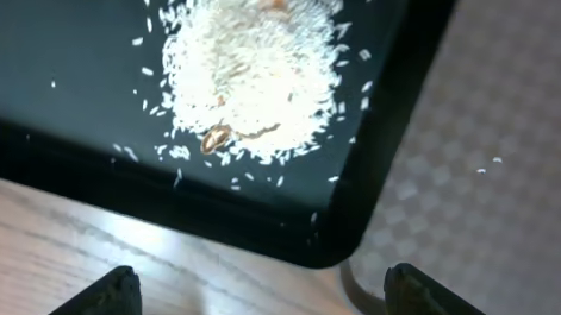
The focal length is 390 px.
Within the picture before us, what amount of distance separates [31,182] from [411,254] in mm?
233

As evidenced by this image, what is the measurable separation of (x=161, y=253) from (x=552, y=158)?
0.269 metres

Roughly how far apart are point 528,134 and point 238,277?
21.5cm

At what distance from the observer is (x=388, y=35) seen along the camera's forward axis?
238mm

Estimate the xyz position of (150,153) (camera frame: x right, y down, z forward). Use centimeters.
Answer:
(-7.7, -0.2, 22.6)

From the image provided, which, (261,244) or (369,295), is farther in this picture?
(369,295)

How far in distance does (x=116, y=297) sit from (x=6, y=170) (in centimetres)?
14.5

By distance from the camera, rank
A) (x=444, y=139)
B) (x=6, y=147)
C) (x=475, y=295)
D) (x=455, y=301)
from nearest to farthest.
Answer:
(x=455, y=301), (x=6, y=147), (x=444, y=139), (x=475, y=295)

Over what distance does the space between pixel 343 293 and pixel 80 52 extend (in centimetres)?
22.3

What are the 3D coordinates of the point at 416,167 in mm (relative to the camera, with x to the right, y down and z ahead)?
(88, 6, 256)

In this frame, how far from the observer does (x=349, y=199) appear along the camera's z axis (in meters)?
0.240

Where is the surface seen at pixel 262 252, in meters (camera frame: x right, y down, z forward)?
(-0.010, 0.051, 0.207)

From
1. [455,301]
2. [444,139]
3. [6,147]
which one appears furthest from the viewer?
[444,139]

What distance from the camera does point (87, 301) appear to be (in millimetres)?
71

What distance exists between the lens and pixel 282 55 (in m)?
0.214

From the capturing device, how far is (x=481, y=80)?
25.3cm

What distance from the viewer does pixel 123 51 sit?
0.697 ft

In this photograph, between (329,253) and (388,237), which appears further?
(388,237)

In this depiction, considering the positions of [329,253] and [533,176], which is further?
[533,176]

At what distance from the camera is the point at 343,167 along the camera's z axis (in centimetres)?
24.7

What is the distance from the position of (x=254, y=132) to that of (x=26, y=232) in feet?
0.493

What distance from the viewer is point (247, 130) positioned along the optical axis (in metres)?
0.225

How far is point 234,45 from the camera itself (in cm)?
21.2
